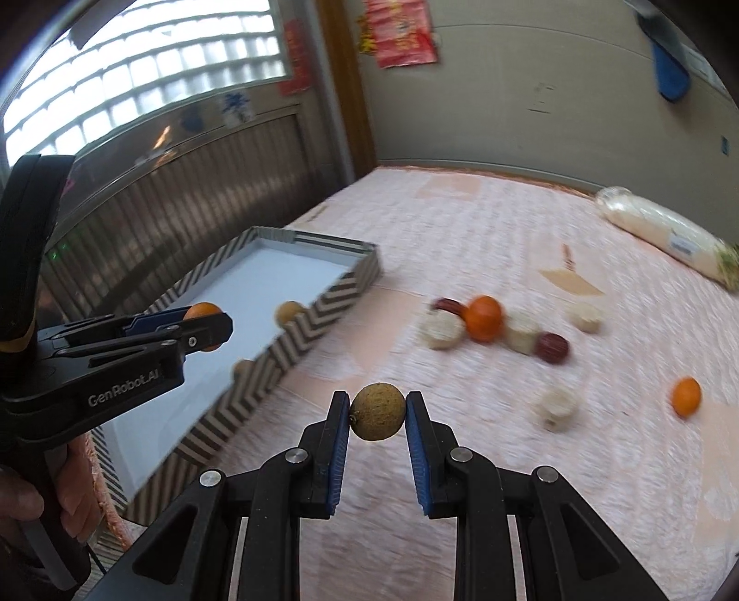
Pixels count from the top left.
Compare the depth of the tray at (323, 319) and the surface at (310, 161); which is closer to the camera? Use a full sentence.
Answer:
Out of the tray at (323, 319) and the surface at (310, 161), closest to the camera is the tray at (323, 319).
Estimate the distance between the camera and the brown longan at (378, 413). I need it in cm. Round it. Use a full sentence.
Answer:
From the viewpoint of this photo, the brown longan at (378, 413) is 11 cm away.
How far does the surface at (336, 434) lie from the point of view of this shot in cm? Round it. Use a full sentence.
Answer:
In this image, the depth of the surface at (336, 434) is roughly 9 cm.
Which would the camera see as farther away: the bedspread at (462, 232) or the surface at (192, 445)? Use a full sentence.
Answer:
Comparing the bedspread at (462, 232) with the surface at (192, 445), the object at greater depth is the bedspread at (462, 232).
Between the surface at (436, 237) and the surface at (212, 424), which is further from where the shot was taken? Use a full sentence.
Answer:
Of the surface at (212, 424) and the surface at (436, 237), the more remote from the camera is the surface at (436, 237).
What's the camera's distance to the surface at (207, 475) in cm? Round it. Use a full sentence.
Answer:
The camera is separated from the surface at (207, 475) by 6 cm.
dist the tray at (323, 319) to the surface at (207, 475) in cm? Round it. Use a full sentence.
Answer:
Measured point to point, the tray at (323, 319) and the surface at (207, 475) are 18 cm apart.
the surface at (318, 429) further than 20 cm from cam
(Y/N)
Answer:
N.
